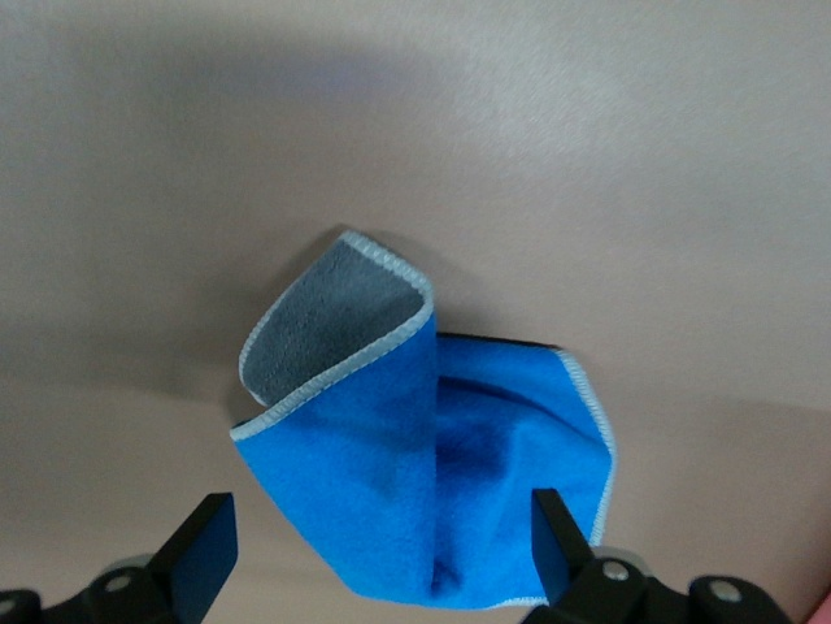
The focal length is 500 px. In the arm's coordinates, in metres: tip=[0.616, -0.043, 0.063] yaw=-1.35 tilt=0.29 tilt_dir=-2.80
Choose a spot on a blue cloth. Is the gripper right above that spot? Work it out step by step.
Blue cloth: at (403, 445)
Where the gripper would land: (385, 469)
Gap right in the picture ≈ 0.006 m
Gap up in the picture ≈ 0.008 m
Picture right, in the arm's axes = (cos(yaw), sin(yaw)) = (cos(-1.35), sin(-1.35)) = (0.219, -0.976)
Picture up, in the arm's axes = (-sin(yaw), cos(yaw)) = (0.976, 0.219)
Move = gap right × picture right + gap up × picture up = 0.006 × (0.219, -0.976) + 0.008 × (0.976, 0.219) = (0.009, -0.004) m
New position = tip + move = (0.616, -0.043) + (0.009, -0.004) = (0.625, -0.047) m
Length of the move = √(0.009² + (-0.004)²) = 0.010 m
Lined up (within 0.02 m)? 0.010 < 0.02, so yes
